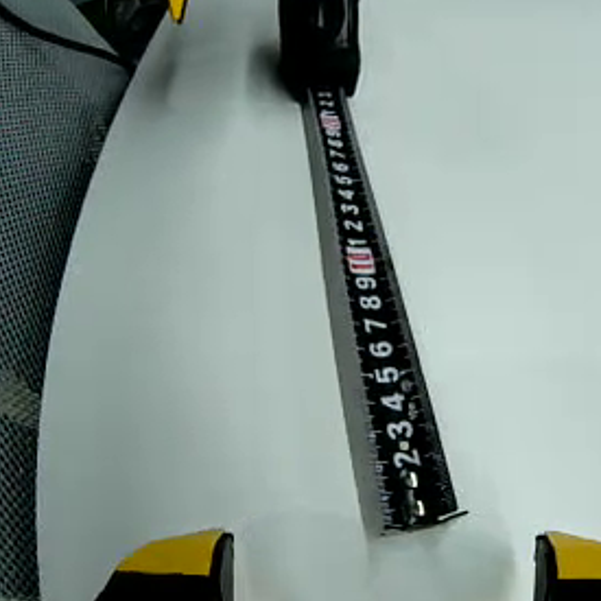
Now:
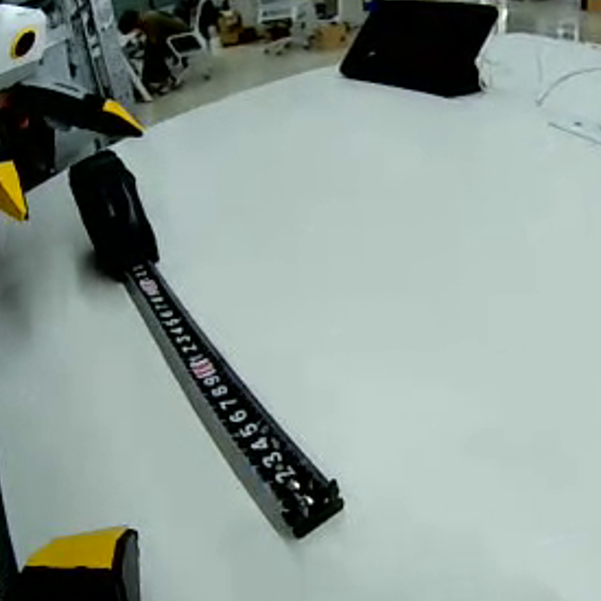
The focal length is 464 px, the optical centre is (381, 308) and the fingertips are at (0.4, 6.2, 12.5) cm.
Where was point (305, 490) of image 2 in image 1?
[422, 494]
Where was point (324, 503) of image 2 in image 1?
[436, 519]
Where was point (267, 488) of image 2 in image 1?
[378, 466]
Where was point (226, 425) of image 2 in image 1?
[362, 355]
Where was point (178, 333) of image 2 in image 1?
[346, 198]
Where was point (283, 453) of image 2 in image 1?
[415, 428]
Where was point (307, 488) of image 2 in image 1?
[425, 492]
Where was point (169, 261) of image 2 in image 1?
[363, 101]
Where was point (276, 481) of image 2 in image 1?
[392, 463]
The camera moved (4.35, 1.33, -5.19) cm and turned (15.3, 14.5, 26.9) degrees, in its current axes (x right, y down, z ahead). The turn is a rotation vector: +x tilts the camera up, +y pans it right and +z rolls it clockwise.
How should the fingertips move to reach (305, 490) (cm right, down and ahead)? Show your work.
Match in image 1: (422, 494)
Lens distortion: significant, but it mostly cancels in the depth
Corrected for the turn = (422, 494) rotated by (-15.3, -14.5, -26.9) degrees = (428, 632)
Disparity in y = 632 − 490 = 142 px
Pixels from centre = 632 − 308 = 324 px
Depth = (focal length × move down − pixels from centre × move ahead) / disparity = (464 × 1.33 − 324 × (-5.19)) / 142 = (617.12 − (-1681.56)) / 142 = 2298.68 / 142 = 16.2 cm
Right of the camera ≈ -2.8 cm
Down from the camera ≈ 6.8 cm
From the fingertips = (right, down, depth) − fingertips = (-2.8, 6.8, 16.2) − (0.4, 6.2, 12.5) = (-3.2, 0.6, 3.7) cm
Would the fingertips close on that exact spot? no
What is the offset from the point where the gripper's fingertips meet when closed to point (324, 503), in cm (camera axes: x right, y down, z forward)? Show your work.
Match in image 1: (436, 519)
Lens distortion: significant, but it mostly cancels in the depth
Corrected for the turn = (436, 519) rotated by (-15.3, -14.5, -26.9) degrees = (455, 651)
Disparity in y = 651 − 503 = 148 px
Pixels from centre = 651 − 308 = 343 px
Depth = (focal length × move down − pixels from centre × move ahead) / disparity = (464 × 1.33 − 343 × (-5.19)) / 148 = (617.12 − (-1780.17)) / 148 = 2397.29 / 148 = 16.2 cm
Right of the camera ≈ -2.1 cm
Down from the camera ≈ 7.3 cm
From the fingertips = (right, down, depth) − fingertips = (-2.1, 7.3, 16.2) − (0.4, 6.2, 12.5) = (-2.5, 1.1, 3.7) cm
Would the fingertips close on that exact spot? no
